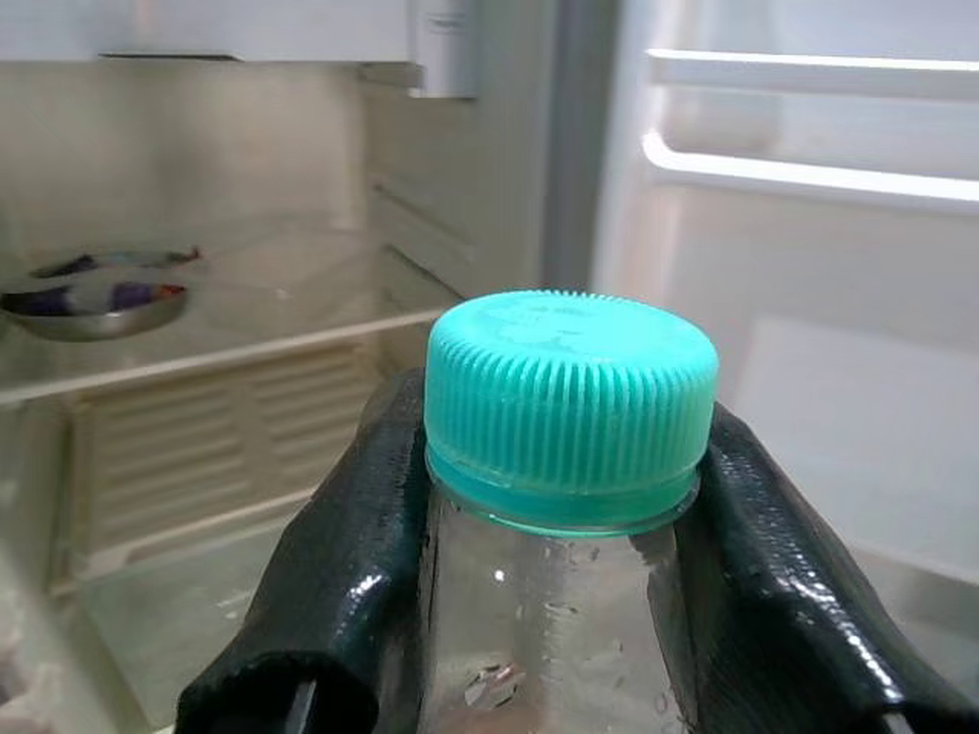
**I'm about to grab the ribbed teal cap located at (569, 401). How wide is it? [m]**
0.03 meters

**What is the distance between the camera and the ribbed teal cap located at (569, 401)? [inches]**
2 inches

